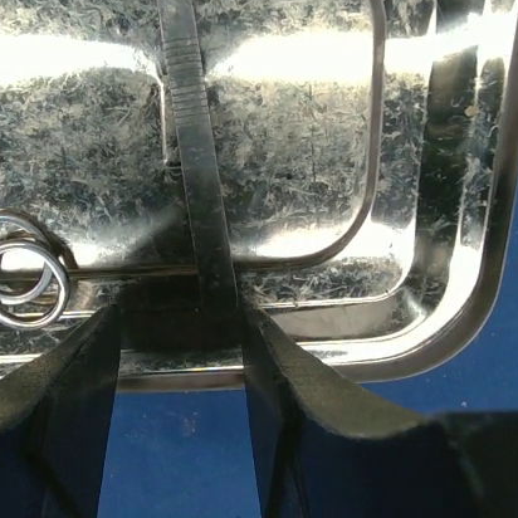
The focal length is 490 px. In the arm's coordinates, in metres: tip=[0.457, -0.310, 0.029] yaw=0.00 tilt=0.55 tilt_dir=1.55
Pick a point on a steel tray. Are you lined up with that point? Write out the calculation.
Steel tray: pixel (503, 176)
Going straight down, the gripper lands at: (182, 301)
Error right in the image ≈ 0.095 m
Error up in the image ≈ 0.040 m
Image right, in the arm's axes = (cos(yaw), sin(yaw)) = (cos(0.00), sin(0.00)) = (1.000, 0.000)
Image up, in the arm's axes = (-sin(yaw), cos(yaw)) = (0.000, 1.000)
Move = error right × image right + error up × image up = 0.095 × (1.000, 0.000) + 0.040 × (0.000, 1.000) = (0.095, 0.040) m
New position = tip + move = (0.457, -0.310) + (0.095, 0.040) = (0.552, -0.270) m
Length of the move = √(0.095² + 0.040²) = 0.103 m
Lined up (within 0.02 m)? 0.103 ≥ 0.02, so no
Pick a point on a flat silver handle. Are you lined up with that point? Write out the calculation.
Flat silver handle: pixel (189, 113)
Going straight down, the gripper lands at: (182, 301)
Error right in the image ≈ 0.002 m
Error up in the image ≈ 0.057 m
Image right, in the arm's axes = (cos(yaw), sin(yaw)) = (cos(0.00), sin(0.00)) = (1.000, 0.000)
Image up, in the arm's axes = (-sin(yaw), cos(yaw)) = (0.000, 1.000)
Move = error right × image right + error up × image up = 0.002 × (1.000, 0.000) + 0.057 × (0.000, 1.000) = (0.002, 0.057) m
New position = tip + move = (0.457, -0.310) + (0.002, 0.057) = (0.459, -0.253) m
Length of the move = √(0.002² + 0.057²) = 0.057 m
Lined up (within 0.02 m)? 0.057 ≥ 0.02, so no
